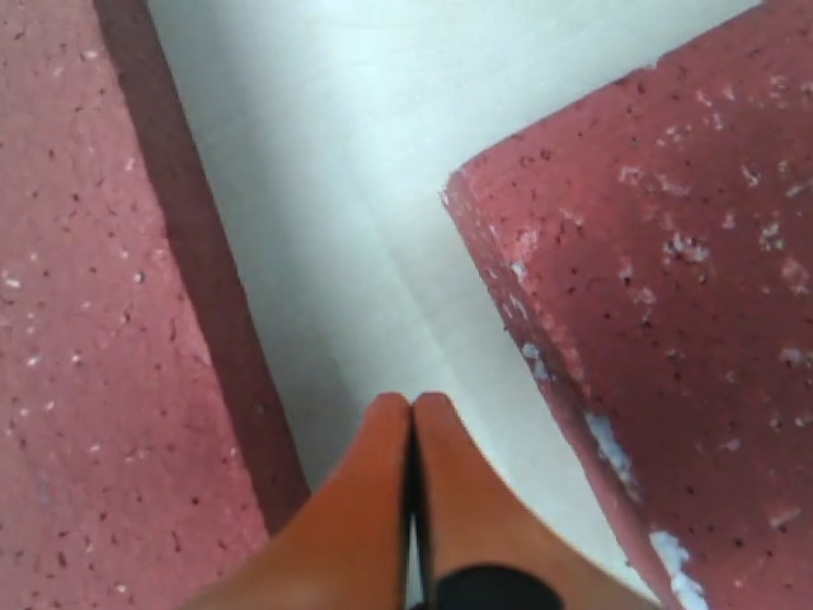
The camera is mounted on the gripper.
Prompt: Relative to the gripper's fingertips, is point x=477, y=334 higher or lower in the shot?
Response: Higher.

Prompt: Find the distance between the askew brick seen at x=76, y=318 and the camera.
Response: 119 mm.

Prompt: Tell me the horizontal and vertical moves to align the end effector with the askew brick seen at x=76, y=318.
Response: 63 mm to the left / 23 mm up.

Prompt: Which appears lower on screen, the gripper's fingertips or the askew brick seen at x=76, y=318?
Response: The gripper's fingertips.

